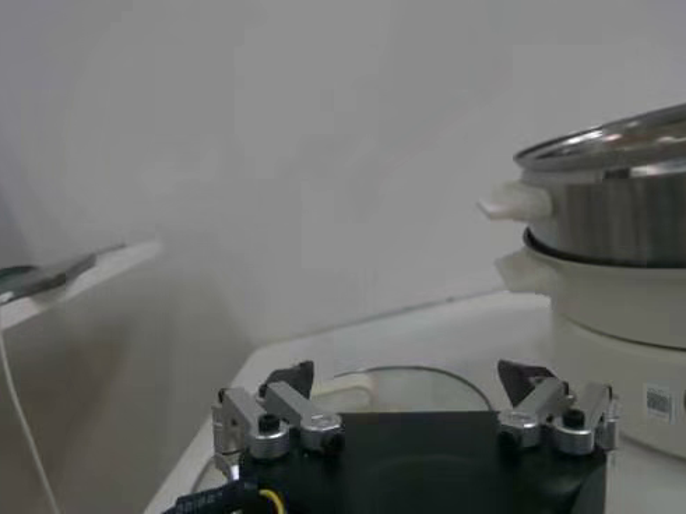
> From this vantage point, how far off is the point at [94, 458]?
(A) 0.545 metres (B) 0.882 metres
B
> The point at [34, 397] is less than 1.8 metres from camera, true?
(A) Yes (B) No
A
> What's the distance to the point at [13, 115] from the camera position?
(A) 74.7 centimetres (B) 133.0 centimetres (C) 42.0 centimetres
A
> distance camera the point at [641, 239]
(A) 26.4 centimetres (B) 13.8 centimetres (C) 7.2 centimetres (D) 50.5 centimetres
A
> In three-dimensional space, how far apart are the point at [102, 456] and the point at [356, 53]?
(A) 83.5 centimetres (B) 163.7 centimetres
A
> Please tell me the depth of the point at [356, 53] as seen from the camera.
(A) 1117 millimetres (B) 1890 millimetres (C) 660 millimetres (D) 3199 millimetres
C
